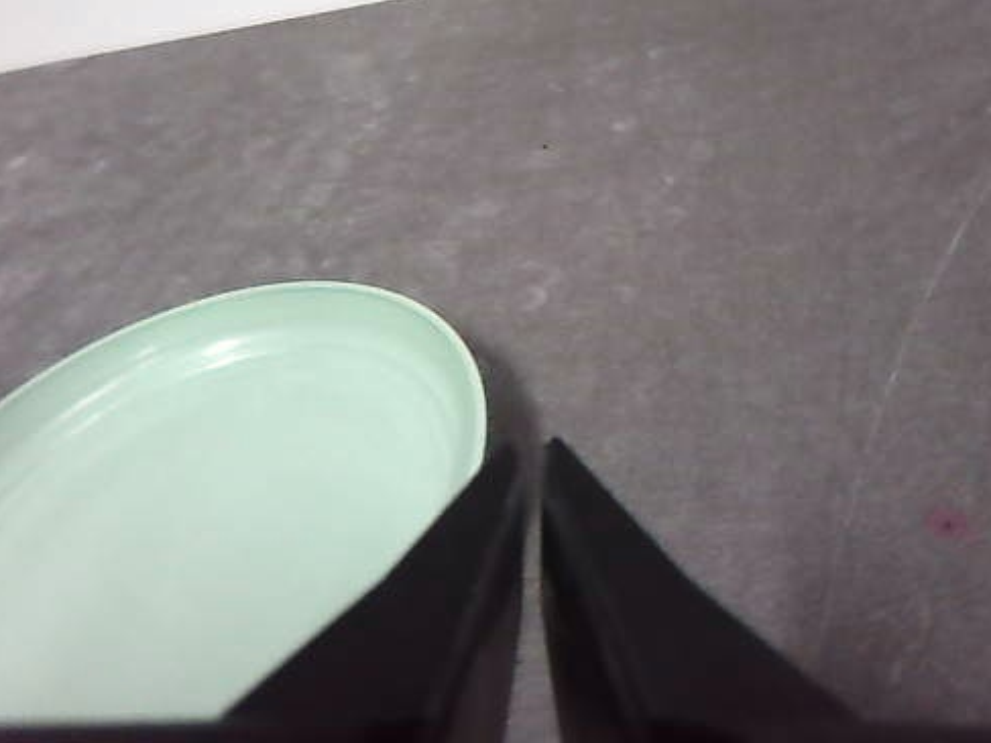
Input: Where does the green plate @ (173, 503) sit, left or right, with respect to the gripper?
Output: left
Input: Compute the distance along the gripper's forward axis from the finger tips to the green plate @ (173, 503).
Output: 15.3 centimetres
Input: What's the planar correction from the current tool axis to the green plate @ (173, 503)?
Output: left by 11.9 centimetres and down by 11.8 centimetres
